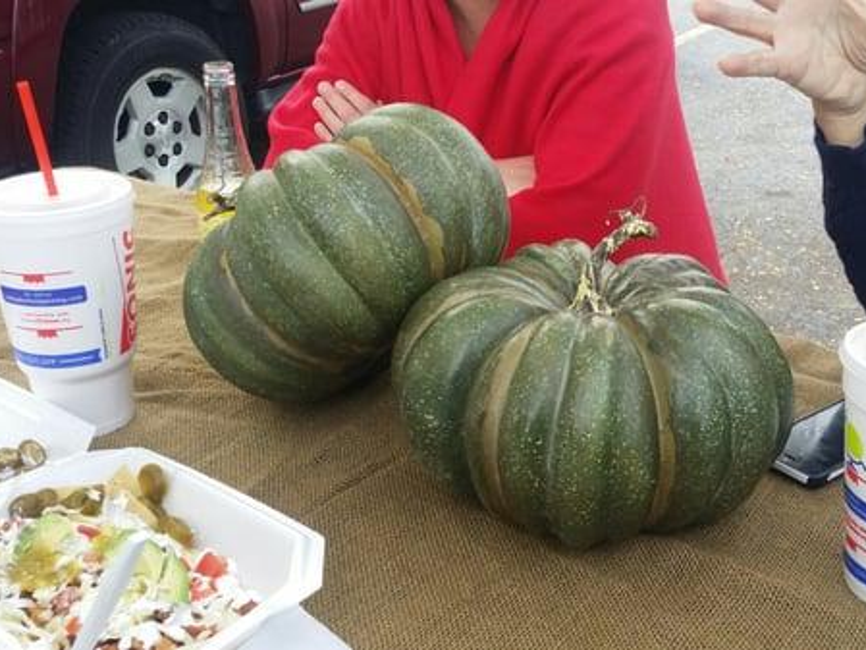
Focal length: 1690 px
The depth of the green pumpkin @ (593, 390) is 982 mm.
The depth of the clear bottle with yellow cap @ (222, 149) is 1492 mm.
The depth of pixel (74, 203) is 1096 mm.
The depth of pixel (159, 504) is 1016 mm.
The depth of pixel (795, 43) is 1147 mm.
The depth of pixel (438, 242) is 1121 mm.
